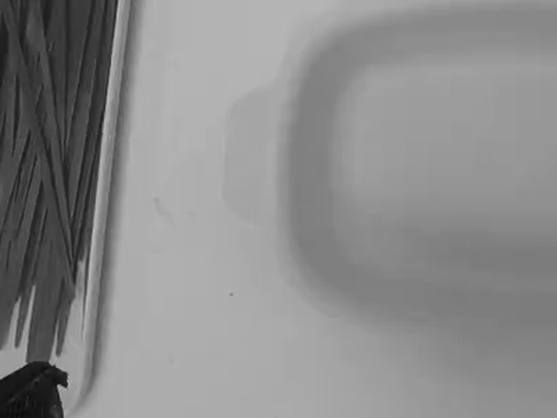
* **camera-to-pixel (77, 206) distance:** 32.3 cm
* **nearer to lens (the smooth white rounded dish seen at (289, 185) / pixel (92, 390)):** The smooth white rounded dish seen at (289, 185)
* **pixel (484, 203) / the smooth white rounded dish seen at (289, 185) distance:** 9.1 cm
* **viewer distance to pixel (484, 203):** 24.8 cm
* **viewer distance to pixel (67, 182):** 32.5 cm
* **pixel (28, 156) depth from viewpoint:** 33.4 cm
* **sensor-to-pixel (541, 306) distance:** 23.8 cm
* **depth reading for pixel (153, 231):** 31.0 cm
